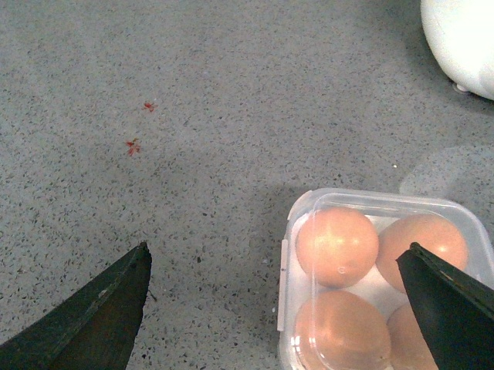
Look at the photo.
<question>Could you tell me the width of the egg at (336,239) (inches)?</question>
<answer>1.5</answer>
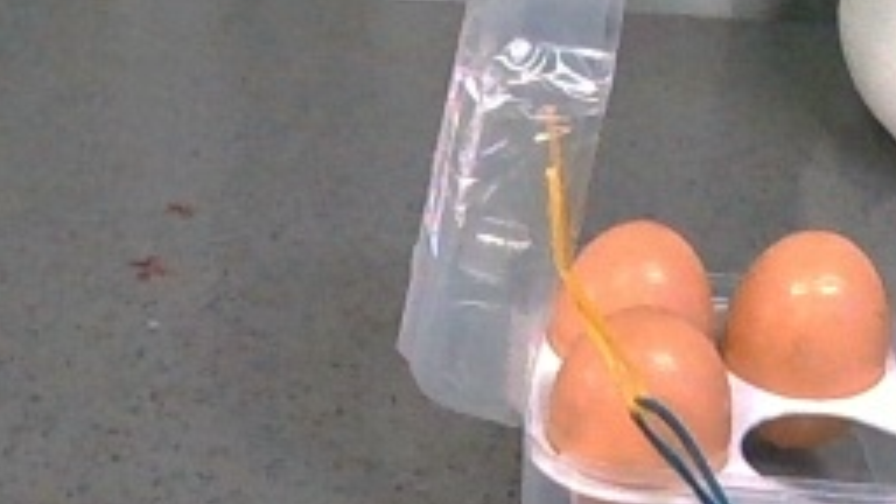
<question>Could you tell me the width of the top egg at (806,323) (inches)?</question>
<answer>1.5</answer>
